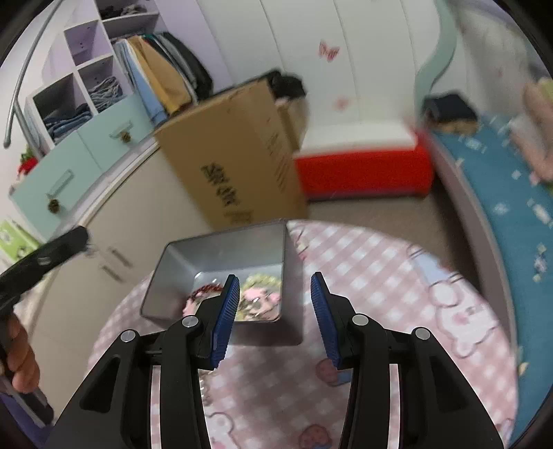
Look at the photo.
Query: Distance of the surface at (198, 329) from the lens? In centimetres, please. Leave out the unit.
Result: 7.3
Query: Tell me if the surface at (203, 194) is farther away than the surface at (210, 343). Answer yes or no.
Result: yes
Query: Which object, the surface at (426, 165) or the surface at (332, 345), has more distance to the camera?
Result: surface at (426, 165)
Query: Find the distance between the surface at (189, 220) and the camera. In centimetres, please. Leave out the unit.
Result: 102.0
Query: Give me the range from the camera to the surface at (142, 285). In centimetres, please. Leave out the unit.
Result: 29.9
